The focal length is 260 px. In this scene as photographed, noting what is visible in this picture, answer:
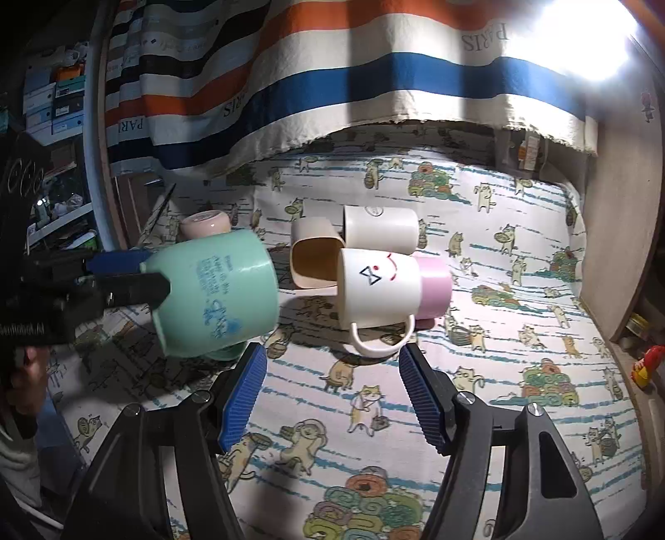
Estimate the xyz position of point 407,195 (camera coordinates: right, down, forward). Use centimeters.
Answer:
(12.8, -14.4, 40.6)

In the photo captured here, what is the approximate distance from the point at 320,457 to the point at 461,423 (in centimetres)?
12.2

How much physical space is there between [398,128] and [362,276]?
447mm

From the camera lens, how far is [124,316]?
0.904 ft

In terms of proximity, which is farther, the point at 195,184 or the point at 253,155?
the point at 195,184

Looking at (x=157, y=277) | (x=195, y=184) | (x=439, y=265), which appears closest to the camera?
(x=157, y=277)

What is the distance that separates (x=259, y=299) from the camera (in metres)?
0.153

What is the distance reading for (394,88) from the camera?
27.7cm

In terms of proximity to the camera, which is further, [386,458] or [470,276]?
[470,276]

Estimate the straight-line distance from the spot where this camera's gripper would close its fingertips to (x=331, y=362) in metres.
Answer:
0.099

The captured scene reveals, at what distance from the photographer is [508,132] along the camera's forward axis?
285 mm

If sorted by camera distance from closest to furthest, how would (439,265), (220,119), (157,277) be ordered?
(157,277)
(439,265)
(220,119)

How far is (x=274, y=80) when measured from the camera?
28.8cm

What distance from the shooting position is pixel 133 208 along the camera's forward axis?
1110 mm

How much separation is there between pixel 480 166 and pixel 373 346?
35.4 centimetres

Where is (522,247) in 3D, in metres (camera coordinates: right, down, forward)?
(0.323, -0.056, 0.344)

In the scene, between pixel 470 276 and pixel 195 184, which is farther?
pixel 195 184

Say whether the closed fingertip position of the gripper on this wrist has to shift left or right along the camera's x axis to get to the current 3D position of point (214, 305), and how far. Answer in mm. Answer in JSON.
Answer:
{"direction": "left", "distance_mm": 70}

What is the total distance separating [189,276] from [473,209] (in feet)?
1.360

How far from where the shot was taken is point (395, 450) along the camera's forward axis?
14.5 centimetres

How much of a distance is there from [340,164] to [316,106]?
0.129 m

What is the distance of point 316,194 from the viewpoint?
462 millimetres

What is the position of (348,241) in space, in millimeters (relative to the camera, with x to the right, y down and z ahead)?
(22, -55, 357)

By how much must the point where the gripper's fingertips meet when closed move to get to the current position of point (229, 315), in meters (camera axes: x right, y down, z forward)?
(-0.063, -0.016, 0.014)

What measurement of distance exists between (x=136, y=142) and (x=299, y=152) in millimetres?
569

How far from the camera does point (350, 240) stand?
1.170ft

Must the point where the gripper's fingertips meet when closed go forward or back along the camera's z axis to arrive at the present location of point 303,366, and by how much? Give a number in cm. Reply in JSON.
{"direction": "forward", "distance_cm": 8.7}
